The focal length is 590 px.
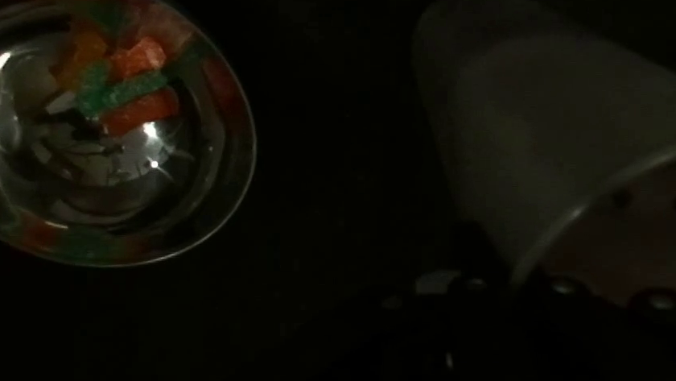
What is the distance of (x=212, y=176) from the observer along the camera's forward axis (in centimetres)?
25.1

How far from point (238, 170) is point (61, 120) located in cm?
7.4

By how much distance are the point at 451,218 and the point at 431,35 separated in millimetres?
125

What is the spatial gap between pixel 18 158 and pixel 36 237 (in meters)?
0.03

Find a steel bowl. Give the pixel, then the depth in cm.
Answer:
(76, 120), 25.2 cm

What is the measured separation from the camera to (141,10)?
0.23 metres

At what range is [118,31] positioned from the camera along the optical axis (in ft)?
0.82

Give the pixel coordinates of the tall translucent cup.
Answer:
(562,103)

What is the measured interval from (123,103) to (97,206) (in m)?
0.05

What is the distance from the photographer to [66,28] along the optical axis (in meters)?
0.24

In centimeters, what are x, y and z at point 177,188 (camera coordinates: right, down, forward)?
(-6.7, -0.1, 25.3)

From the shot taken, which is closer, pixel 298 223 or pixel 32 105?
pixel 32 105

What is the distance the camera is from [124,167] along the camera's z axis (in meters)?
0.25

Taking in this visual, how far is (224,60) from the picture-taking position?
0.22 meters

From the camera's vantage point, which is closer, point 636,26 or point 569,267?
point 569,267

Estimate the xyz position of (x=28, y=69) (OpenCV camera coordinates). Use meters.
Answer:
(-0.119, -0.047, 0.238)

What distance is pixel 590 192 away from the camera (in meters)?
0.12

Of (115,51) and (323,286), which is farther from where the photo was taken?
(323,286)

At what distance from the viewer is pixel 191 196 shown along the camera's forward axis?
25.2 cm
